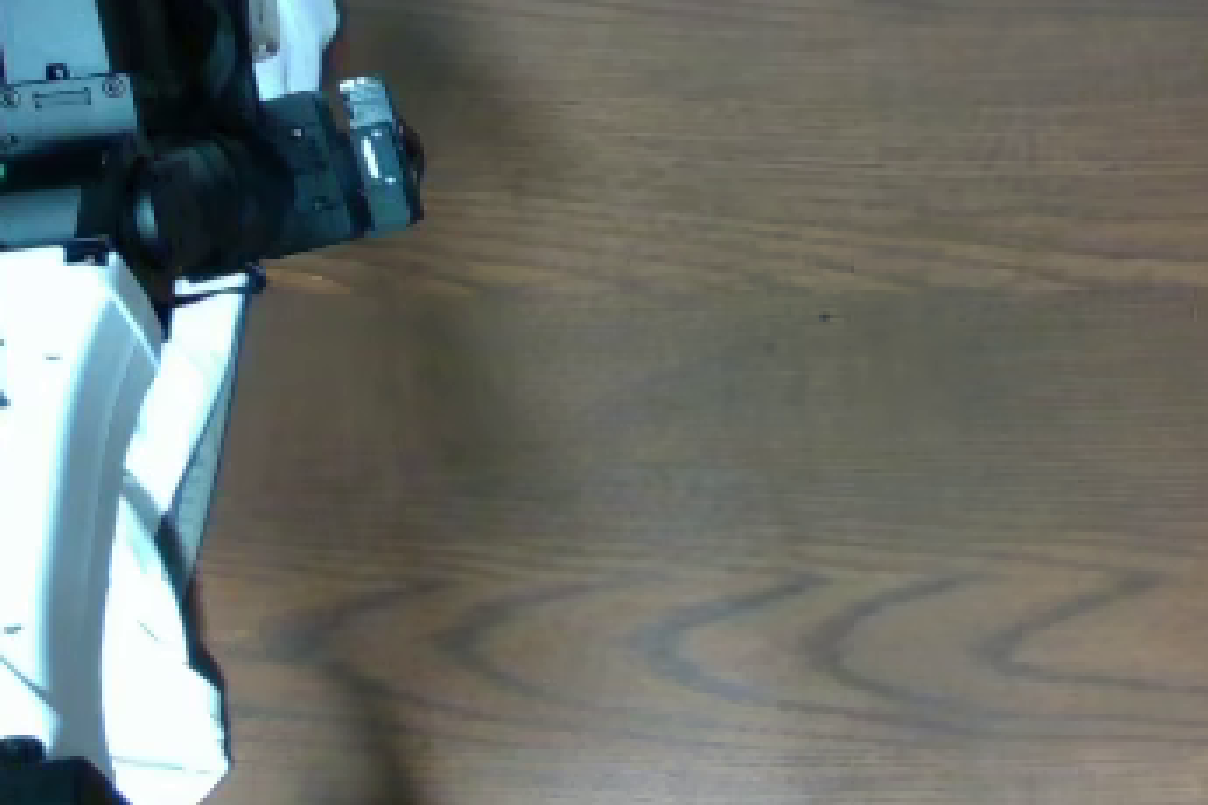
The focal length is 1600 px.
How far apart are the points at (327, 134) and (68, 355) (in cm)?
22.5
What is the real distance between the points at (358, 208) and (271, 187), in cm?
4.4
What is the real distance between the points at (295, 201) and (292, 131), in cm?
3.0
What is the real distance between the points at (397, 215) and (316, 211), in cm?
3.5
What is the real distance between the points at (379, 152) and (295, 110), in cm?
4.0
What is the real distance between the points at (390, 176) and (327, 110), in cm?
3.9
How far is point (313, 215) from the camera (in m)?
0.700
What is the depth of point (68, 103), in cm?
57.9
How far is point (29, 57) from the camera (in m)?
0.575
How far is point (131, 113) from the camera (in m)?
0.581
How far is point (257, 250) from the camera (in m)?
0.706
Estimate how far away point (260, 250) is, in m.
0.710
